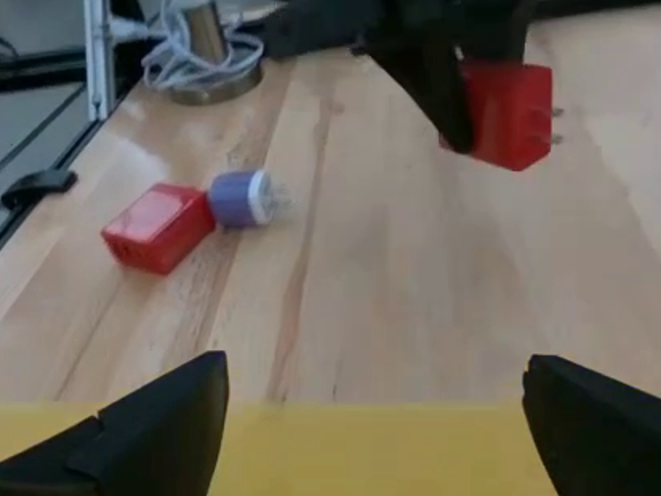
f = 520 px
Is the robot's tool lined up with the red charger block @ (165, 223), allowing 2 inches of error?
no

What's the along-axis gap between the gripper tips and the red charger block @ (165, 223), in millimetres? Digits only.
207

